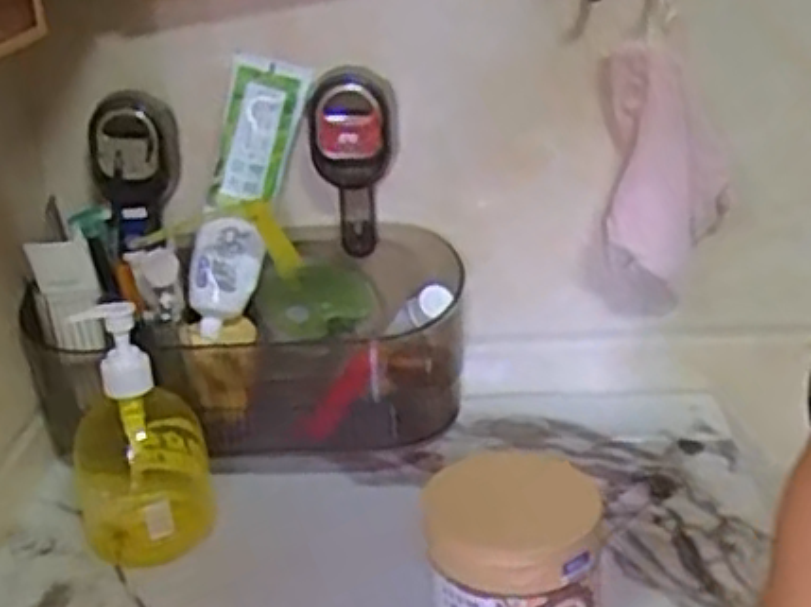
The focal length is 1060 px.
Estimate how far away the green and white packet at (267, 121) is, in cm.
75.1
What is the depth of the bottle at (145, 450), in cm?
69.0
